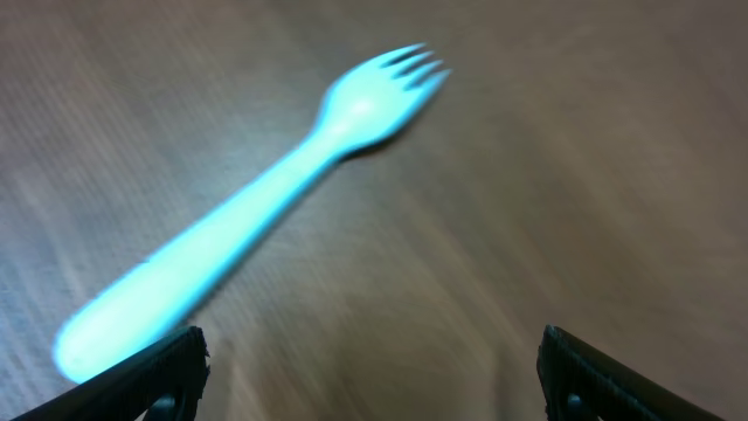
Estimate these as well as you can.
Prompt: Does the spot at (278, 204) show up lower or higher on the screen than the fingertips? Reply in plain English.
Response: In the image, the spot at (278, 204) appears higher than the fingertips.

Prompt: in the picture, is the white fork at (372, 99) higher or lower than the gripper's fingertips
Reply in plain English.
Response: The white fork at (372, 99) is higher in the picture.

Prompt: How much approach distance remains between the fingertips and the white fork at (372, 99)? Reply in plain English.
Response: 7.1cm in the pointing direction.

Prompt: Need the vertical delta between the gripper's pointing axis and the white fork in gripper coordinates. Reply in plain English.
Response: Jog 4.8cm up.

